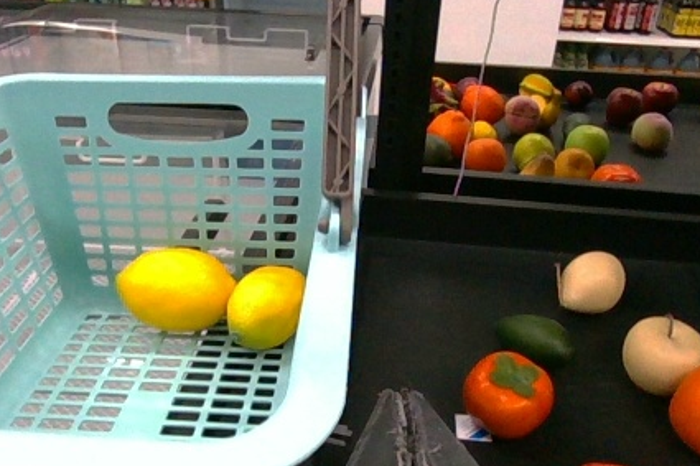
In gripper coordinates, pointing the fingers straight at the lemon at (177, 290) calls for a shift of 12.4 cm to the left and 17.6 cm down.
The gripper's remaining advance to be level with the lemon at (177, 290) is 32.5 cm.
